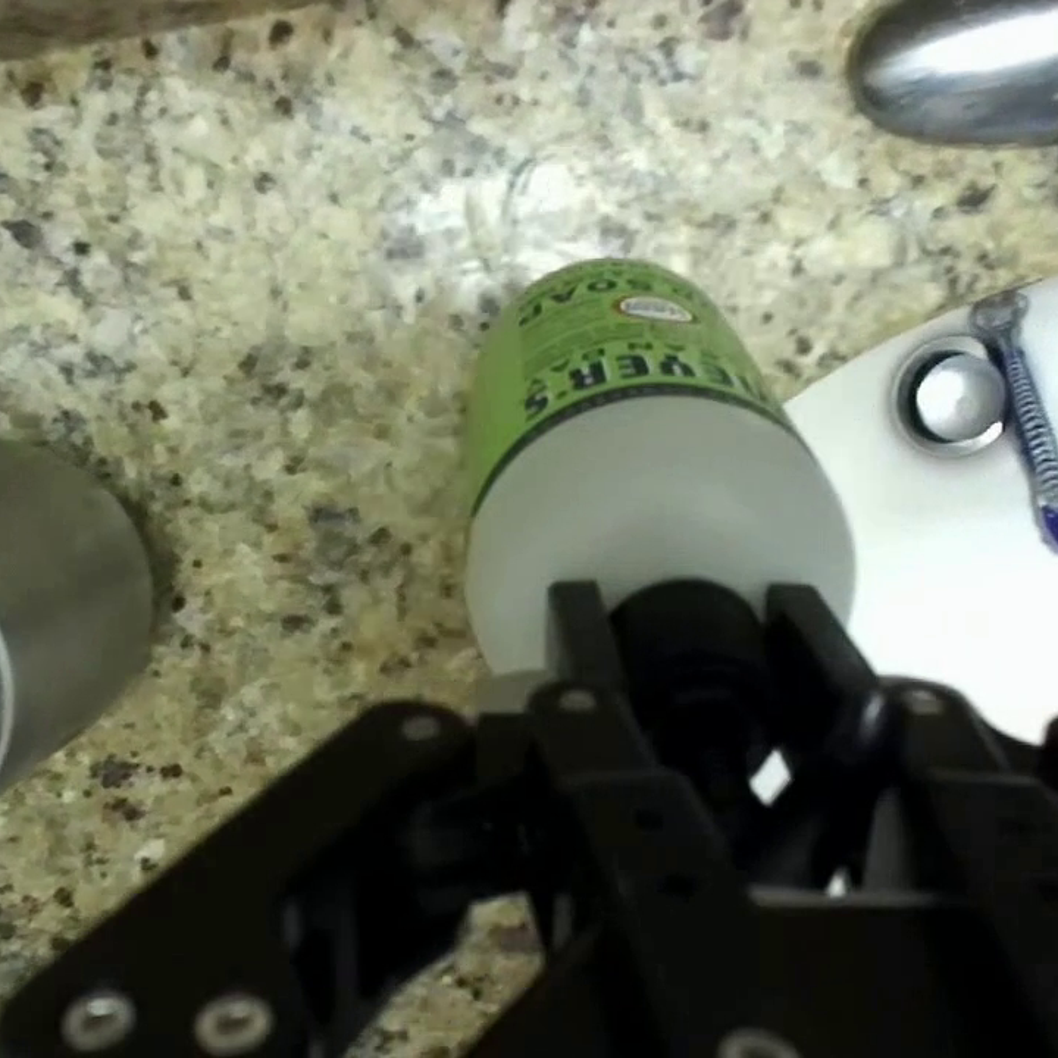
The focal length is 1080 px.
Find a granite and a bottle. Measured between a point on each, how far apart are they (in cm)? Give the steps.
Granite: pixel (152, 252), depth: about 31.0 cm
Bottle: pixel (648, 482), depth: about 16.9 cm
Offset across the image: about 14.3 cm
Depth offset = 31.0 - 16.9 = 14.1 cm
Distance = sqrt(offset across the image^2 + depth offset^2) = sqrt(14.3^2 + 14.1^2) = 20.1 cm
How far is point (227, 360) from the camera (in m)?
0.316
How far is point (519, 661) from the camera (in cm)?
17.7
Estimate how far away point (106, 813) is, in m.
0.339
